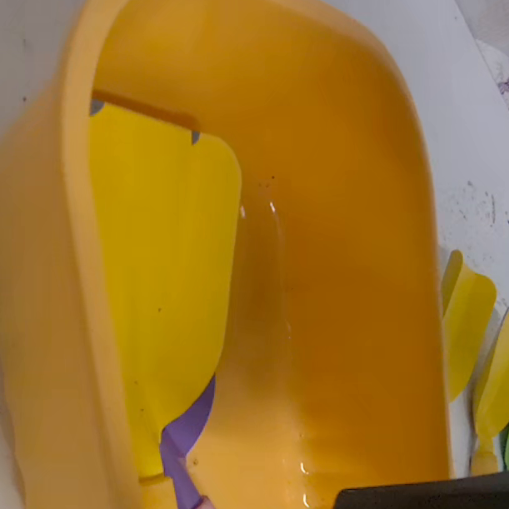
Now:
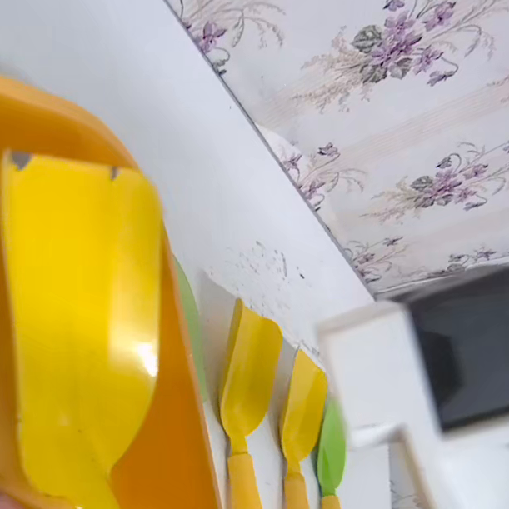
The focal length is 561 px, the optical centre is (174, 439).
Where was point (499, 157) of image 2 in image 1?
out of view
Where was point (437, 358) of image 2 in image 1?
moved
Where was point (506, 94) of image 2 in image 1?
out of view
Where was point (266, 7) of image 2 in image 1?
out of view
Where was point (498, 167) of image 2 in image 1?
out of view
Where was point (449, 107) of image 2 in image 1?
out of view
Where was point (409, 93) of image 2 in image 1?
out of view
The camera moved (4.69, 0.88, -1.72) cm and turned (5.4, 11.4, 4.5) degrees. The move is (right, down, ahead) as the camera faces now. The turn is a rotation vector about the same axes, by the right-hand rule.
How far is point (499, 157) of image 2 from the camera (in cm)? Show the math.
Same point in image 1: out of view, so can't triangulate
Depth ≈ 61.2 cm
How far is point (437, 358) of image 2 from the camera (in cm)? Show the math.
Same point in image 1: it moved, so can't triangulate
Depth ≈ 12.4 cm
